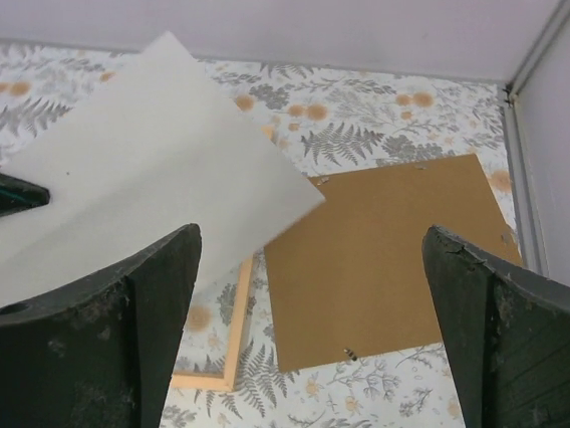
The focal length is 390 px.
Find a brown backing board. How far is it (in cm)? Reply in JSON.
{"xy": [349, 287], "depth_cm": 60.5}
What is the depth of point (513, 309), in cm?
8.3
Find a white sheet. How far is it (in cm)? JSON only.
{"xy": [158, 154], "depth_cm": 30.7}
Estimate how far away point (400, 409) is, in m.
0.528
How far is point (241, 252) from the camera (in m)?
0.331
